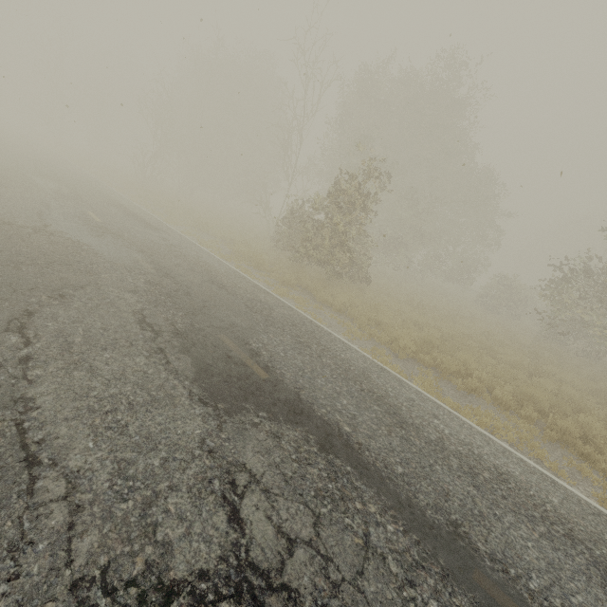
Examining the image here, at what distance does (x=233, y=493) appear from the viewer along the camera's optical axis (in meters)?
3.08

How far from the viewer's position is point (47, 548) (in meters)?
2.27

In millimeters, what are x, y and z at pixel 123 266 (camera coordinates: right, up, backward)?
(-4592, 933, -7754)

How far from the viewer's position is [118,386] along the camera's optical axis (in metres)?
3.95

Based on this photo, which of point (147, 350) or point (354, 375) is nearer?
point (147, 350)

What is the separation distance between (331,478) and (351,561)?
0.88 metres

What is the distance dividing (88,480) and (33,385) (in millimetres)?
1577

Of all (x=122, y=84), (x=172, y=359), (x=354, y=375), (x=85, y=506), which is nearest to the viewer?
(x=85, y=506)

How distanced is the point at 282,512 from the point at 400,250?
22.2 m

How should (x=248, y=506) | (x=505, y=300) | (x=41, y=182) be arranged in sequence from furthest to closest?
(x=505, y=300)
(x=41, y=182)
(x=248, y=506)

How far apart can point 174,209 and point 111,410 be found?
63.4 ft

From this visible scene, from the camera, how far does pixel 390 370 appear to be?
755 cm

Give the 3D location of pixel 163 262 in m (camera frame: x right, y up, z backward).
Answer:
(-4.22, 1.25, -9.16)

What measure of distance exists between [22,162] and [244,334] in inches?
814

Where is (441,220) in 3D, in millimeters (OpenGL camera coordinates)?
(13122, 7891, -28859)

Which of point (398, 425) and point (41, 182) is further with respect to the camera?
point (41, 182)

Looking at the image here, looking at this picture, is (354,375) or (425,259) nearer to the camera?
(354,375)

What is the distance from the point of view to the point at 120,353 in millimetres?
4570

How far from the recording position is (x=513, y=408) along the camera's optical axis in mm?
8195

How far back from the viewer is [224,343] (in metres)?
5.79
